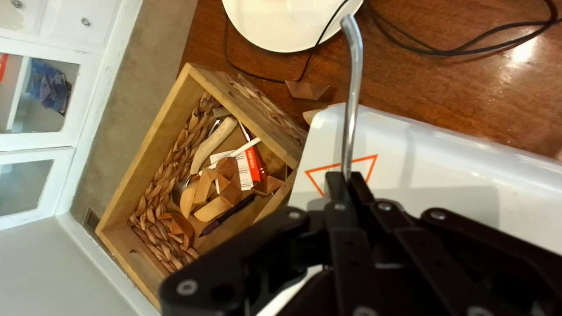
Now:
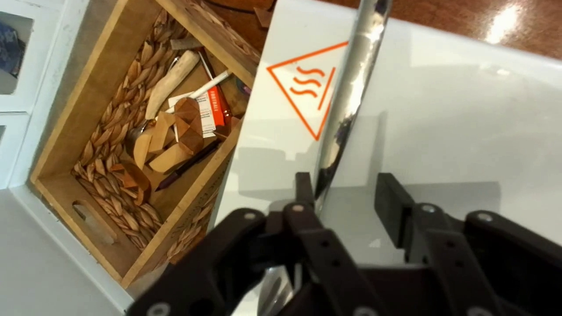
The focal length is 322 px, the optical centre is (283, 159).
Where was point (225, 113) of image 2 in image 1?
[261, 170]
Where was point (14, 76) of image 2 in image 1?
[62, 114]
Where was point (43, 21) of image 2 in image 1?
[88, 66]
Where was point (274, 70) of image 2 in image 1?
[310, 173]
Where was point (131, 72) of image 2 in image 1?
[180, 138]
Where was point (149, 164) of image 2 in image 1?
[194, 214]
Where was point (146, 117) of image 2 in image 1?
[191, 172]
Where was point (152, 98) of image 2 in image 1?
[196, 157]
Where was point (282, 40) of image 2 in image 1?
[317, 151]
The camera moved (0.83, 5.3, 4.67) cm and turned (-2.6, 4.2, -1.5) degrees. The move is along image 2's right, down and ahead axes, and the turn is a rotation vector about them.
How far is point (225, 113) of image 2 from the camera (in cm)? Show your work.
Match in image 1: (261, 170)
Lens distortion: small
Corrected for the turn = (261, 170) rotated by (2.6, -4.2, 1.5) degrees = (237, 155)
Shift in y = 155 - 113 = 42 px
Pixels from centre = 155 - 159 = -4 px
Depth = (focal length * move down - pixels from centre * move ahead) / shift = (322 * 5.3 - (-4) * 4.67) / 42 = (1706.6 - (-18.68)) / 42 = 1725.28 / 42 = 41.1 cm
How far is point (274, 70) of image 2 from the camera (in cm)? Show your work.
Match in image 1: (310, 173)
Lens distortion: small
Corrected for the turn = (310, 173) rotated by (2.6, -4.2, 1.5) degrees = (286, 159)
Shift in y = 159 - 70 = 89 px
Pixels from centre = 159 - 159 = 0 px
Depth = (focal length * move down - pixels from centre * move ahead) / shift = (322 * 5.3 - 0 * 4.67) / 89 = (1706.6 - 0) / 89 = 1706.6 / 89 = 19.2 cm
